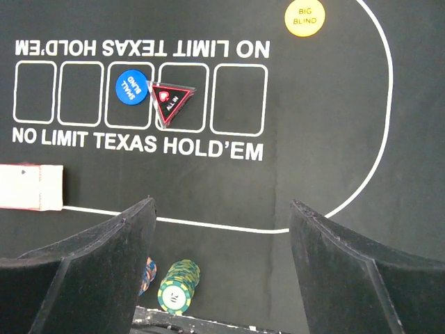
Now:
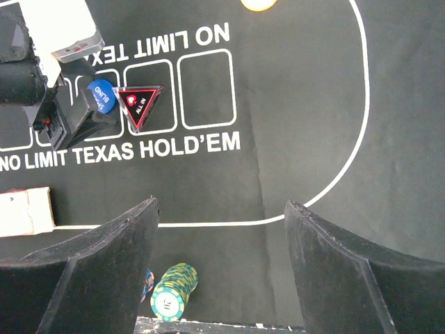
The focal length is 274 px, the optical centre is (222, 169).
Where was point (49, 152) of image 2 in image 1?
[68, 132]
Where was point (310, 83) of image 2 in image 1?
[336, 112]
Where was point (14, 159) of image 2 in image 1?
[30, 132]
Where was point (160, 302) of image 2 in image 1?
[167, 294]
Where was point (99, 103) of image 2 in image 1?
[130, 93]
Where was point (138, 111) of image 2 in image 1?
[168, 108]
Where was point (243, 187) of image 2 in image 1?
[258, 196]
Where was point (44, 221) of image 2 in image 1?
[54, 199]
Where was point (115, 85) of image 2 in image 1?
[149, 79]
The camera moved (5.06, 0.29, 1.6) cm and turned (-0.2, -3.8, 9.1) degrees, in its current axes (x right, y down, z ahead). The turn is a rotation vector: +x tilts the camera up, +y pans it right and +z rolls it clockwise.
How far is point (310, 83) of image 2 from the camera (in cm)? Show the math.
In image 1: (336, 112)
Lens distortion: small
With the camera's turn undone = (336, 112) rotated by (0.2, 3.8, -9.1) degrees = (347, 90)
Disparity in x = 347 - 310 = 37 px
Pixels from centre = 347 - 222 = 125 px
Depth = (focal length * move right - pixels from centre * move ahead) / disparity = (274 * 5.06 - 125 * 1.6) / 37 = (1386.44 - 200) / 37 = 1186.44 / 37 = 32.1 cm
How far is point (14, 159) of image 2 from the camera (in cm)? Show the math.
In image 1: (30, 132)
Lens distortion: small
With the camera's turn undone = (30, 132) rotated by (0.2, 3.8, -9.1) degrees = (53, 161)
Disparity in x = 53 - 14 = 39 px
Pixels from centre = 53 - 222 = -169 px
Depth = (focal length * move right - pixels from centre * move ahead) / disparity = (274 * 5.06 - (-169) * 1.6) / 39 = (1386.44 - (-270.4)) / 39 = 1656.84 / 39 = 42.5 cm
